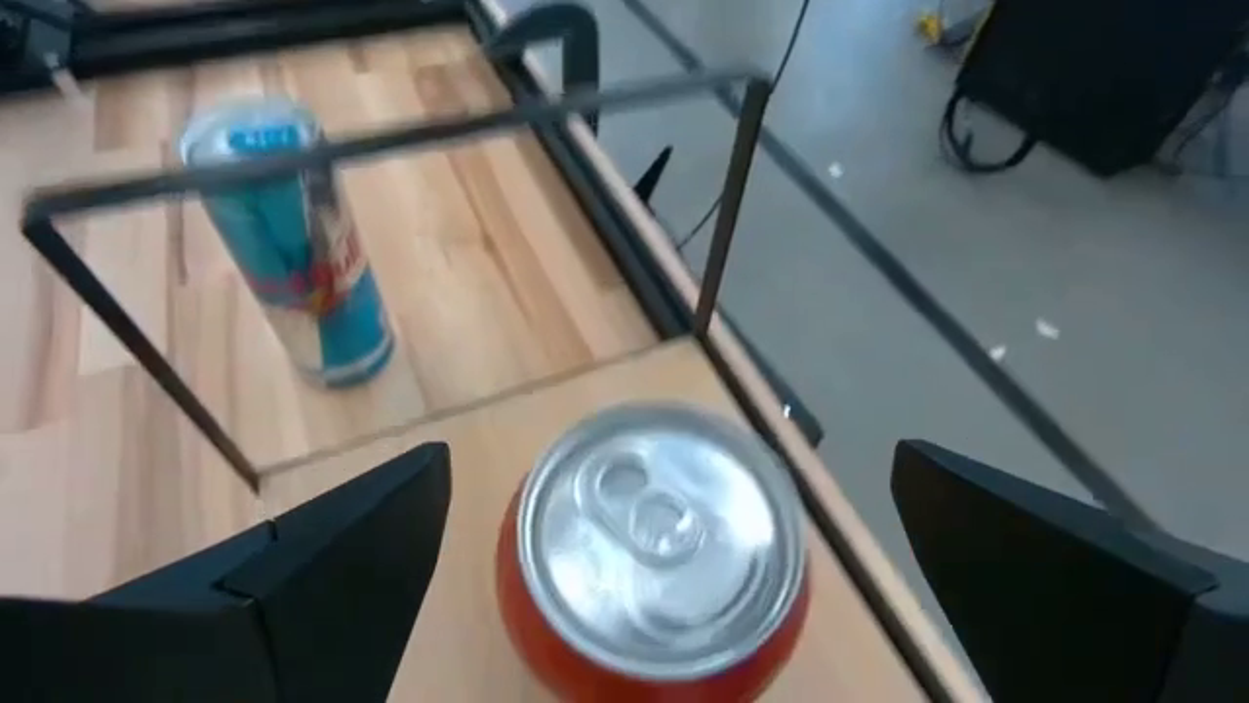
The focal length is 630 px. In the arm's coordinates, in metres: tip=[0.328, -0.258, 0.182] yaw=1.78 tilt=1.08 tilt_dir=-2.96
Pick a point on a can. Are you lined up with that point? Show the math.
Can: at (280, 217)
Spot straight below the gripper: (669, 509)
Gap right in the image ≈ -0.140 m
Gap up in the image ≈ 0.139 m
Image right, in the arm's axes = (cos(yaw), sin(yaw)) = (cos(1.78), sin(1.78)) = (-0.208, 0.978)
Image up, in the arm's axes = (-sin(yaw), cos(yaw)) = (-0.978, -0.208)
Move = gap right × image right + gap up × image up = -0.140 × (-0.208, 0.978) + 0.139 × (-0.978, -0.208) = (-0.107, -0.166) m
Goal = tip + move = (0.328, -0.258) + (-0.107, -0.166) = (0.221, -0.424) m
Distance to move = √((-0.107)² + (-0.166)²) = 0.197 m
Lined up (within 0.02 m)? 0.197 ≥ 0.02, so no
